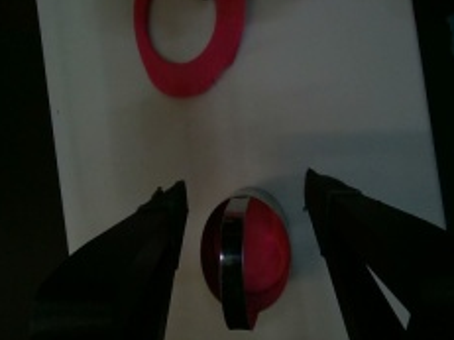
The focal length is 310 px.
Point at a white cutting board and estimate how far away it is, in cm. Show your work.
Position in the image: (325, 75)
Edges: (58, 147), (424, 100)
Apparent size = √((424 − 58)² + (147 − 100)²) = 369 px
Actual size ≈ 24.2 cm
Depth = focal length × actual size ÷ apparent size = 310 × 24.2 ÷ 369 = 20.3 cm
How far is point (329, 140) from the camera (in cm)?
18.5
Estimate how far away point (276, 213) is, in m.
0.17
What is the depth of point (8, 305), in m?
0.23
